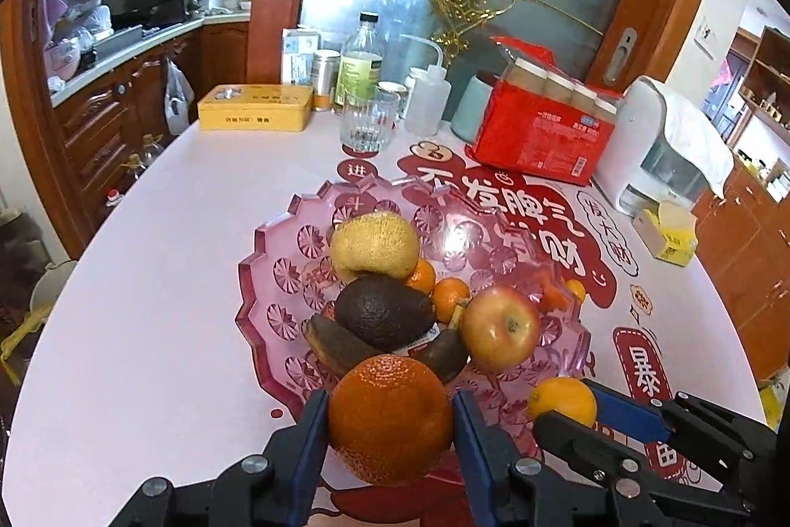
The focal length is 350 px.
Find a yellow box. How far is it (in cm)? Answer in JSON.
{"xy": [280, 108], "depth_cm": 45.1}
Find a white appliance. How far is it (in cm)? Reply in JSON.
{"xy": [655, 141], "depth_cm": 43.5}
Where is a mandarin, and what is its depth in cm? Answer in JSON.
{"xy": [389, 407], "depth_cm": 10.0}
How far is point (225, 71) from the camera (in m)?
1.49
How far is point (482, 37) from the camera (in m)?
0.50
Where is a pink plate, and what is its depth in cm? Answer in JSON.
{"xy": [286, 283], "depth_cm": 26.0}
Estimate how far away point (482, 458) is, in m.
0.08
